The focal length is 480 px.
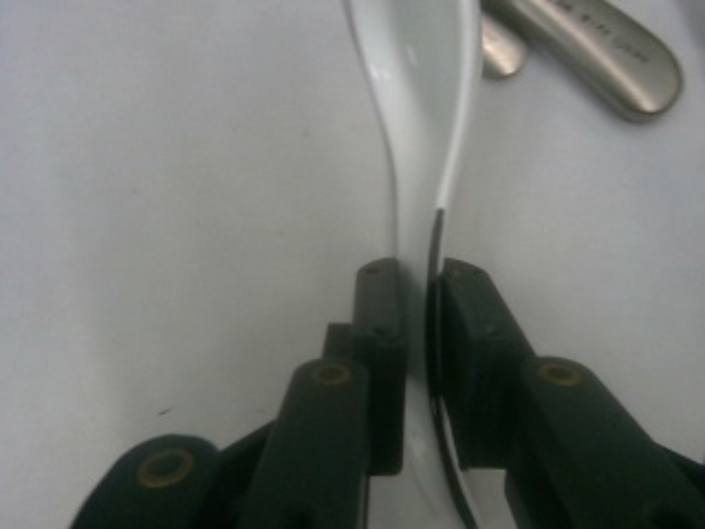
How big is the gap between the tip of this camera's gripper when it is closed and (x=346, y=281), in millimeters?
17

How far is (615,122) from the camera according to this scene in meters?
0.111

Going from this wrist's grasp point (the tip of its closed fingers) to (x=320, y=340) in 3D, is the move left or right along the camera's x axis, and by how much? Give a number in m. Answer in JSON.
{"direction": "left", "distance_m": 0.022}

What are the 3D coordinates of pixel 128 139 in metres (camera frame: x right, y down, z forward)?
(-0.058, -0.033, 0.127)

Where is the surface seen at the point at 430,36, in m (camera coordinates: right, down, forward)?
(0.017, -0.049, 0.101)

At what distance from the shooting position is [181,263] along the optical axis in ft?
0.404

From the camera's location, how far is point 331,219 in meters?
0.119

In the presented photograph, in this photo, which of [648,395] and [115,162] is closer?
[648,395]

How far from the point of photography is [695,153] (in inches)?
4.26

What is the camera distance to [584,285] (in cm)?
11.0

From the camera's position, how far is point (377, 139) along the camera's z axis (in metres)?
0.118

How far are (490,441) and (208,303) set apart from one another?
3.09 inches

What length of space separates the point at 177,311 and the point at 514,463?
89 mm

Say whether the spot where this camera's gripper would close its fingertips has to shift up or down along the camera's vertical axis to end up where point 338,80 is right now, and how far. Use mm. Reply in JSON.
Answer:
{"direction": "up", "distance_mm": 55}

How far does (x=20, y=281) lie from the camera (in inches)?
5.07

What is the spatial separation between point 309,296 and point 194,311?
0.029m

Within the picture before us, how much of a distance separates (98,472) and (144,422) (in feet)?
0.058

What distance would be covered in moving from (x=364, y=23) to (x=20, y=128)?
9.6cm

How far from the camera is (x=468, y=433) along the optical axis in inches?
2.77

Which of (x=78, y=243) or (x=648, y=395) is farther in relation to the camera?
(x=78, y=243)

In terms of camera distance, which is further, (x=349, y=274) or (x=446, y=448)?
(x=349, y=274)

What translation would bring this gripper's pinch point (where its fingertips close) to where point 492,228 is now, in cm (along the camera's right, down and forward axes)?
(1.9, -1.7, 0.2)

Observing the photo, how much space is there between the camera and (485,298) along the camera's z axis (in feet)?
0.256

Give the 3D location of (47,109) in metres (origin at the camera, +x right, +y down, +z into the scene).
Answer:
(-0.081, -0.042, 0.131)
